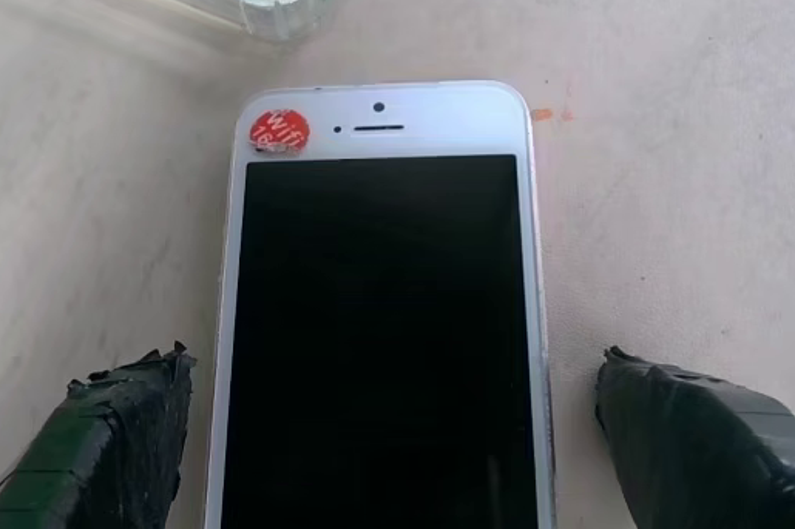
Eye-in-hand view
* **the small red sticker located at 281,131 aperture needed:** 1.1 centimetres
